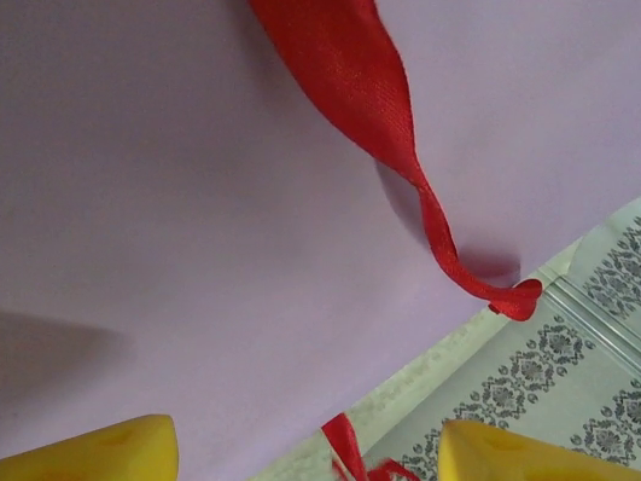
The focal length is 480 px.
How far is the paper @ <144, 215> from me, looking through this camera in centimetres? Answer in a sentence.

The photo places the paper @ <144, 215> at a depth of 10.0 cm.

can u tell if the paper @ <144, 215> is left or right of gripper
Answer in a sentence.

The side of the gripper that the paper @ <144, 215> is on is the left.

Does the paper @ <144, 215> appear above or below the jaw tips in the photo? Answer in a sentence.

In the photo, the paper @ <144, 215> is above the jaw tips.

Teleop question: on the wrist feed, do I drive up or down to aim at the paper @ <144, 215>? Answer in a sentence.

In the camera picture, the vertical way to aim at the paper @ <144, 215> is up.

